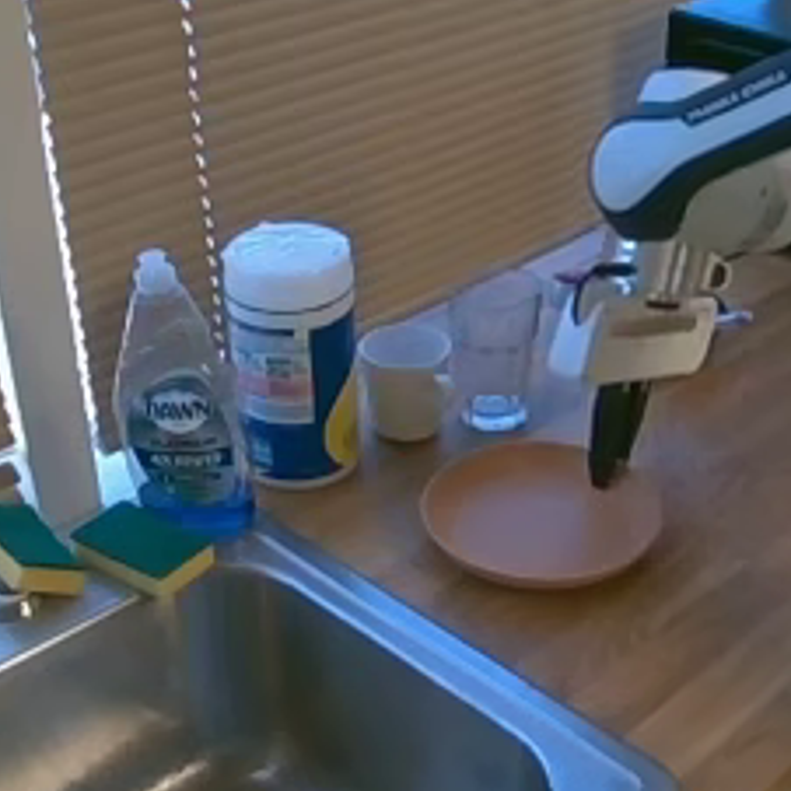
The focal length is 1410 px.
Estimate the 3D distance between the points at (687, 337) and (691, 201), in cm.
24.8
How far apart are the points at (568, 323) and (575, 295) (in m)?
0.025
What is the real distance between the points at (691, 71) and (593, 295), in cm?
18.8
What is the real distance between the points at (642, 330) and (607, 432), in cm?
9.2
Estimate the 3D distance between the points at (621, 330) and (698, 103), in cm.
22.7
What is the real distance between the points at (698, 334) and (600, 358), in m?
0.151
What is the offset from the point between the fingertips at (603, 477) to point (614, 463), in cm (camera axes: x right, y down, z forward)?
0.6, -1.3, -1.8
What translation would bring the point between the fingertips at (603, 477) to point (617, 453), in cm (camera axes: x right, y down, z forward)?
0.9, -2.2, -1.9
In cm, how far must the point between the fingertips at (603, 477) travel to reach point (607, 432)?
4.8
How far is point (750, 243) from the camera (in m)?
1.048
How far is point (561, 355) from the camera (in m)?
1.105
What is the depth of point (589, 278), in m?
1.095
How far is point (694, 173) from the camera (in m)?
0.955
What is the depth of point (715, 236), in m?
1.024
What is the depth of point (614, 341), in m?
1.117
